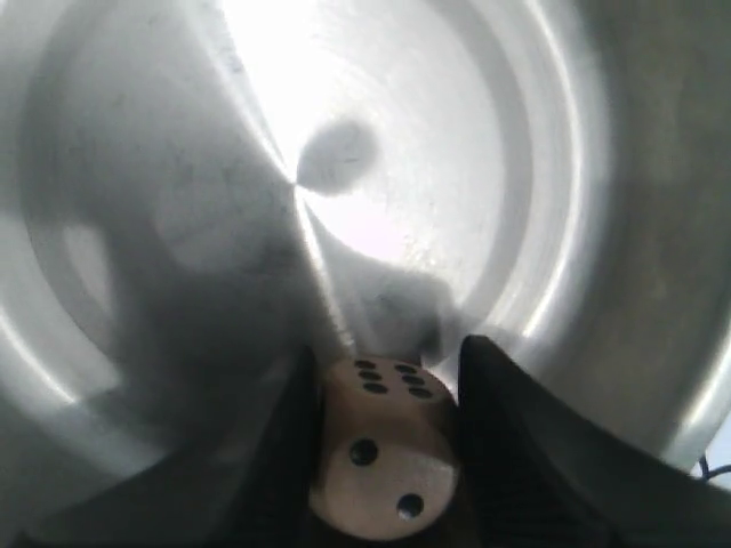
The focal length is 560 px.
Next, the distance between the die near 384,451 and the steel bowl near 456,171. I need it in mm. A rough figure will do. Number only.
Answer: 65
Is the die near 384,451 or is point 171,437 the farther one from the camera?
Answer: point 171,437
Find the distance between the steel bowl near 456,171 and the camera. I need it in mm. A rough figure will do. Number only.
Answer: 129
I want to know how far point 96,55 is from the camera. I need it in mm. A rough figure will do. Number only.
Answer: 113
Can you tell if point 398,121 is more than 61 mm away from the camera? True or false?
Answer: True.
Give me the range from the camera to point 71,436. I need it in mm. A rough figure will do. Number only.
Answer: 125
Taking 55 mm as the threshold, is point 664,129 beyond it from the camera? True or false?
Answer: True.
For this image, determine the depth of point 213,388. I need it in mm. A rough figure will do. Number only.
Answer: 127
